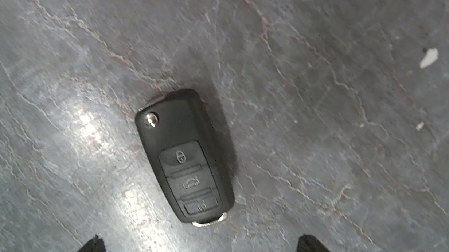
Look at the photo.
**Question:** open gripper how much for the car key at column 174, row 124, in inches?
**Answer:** 1.3

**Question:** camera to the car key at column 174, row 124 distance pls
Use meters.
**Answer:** 0.111

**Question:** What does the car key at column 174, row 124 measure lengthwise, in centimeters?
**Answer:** 6.7

